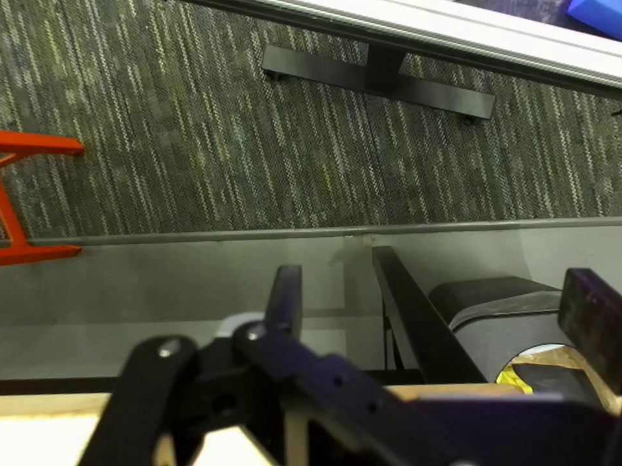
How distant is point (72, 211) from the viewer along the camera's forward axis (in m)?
1.345

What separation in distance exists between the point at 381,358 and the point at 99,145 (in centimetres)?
95.4

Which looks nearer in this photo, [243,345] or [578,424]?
[578,424]

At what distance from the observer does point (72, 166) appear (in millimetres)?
1326

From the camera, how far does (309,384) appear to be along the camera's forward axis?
0.291ft

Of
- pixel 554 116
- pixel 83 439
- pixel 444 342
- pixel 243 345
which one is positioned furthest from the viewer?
pixel 554 116

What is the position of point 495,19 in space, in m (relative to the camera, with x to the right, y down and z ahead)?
(0.184, -0.212, 0.460)

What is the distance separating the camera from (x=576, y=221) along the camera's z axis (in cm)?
123.4

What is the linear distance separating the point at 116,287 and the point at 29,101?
1.774 feet

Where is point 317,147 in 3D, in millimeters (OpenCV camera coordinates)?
(19, -226, 1261)

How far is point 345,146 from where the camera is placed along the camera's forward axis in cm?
125.6

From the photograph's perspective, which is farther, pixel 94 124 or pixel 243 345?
pixel 94 124

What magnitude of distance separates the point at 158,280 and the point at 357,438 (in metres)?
1.338

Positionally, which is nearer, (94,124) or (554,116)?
(554,116)

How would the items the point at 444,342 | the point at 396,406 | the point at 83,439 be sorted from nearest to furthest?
the point at 396,406 < the point at 83,439 < the point at 444,342

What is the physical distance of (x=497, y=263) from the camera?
4.163 ft

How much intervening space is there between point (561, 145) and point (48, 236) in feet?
4.624

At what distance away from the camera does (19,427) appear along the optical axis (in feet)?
1.053

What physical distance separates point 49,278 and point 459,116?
1202 mm

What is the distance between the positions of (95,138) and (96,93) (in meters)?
0.116

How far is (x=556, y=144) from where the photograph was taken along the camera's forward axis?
1217mm

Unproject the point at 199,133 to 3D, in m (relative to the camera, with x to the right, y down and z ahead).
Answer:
(-0.291, -0.264, 1.280)

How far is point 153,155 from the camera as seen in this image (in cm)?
129.9
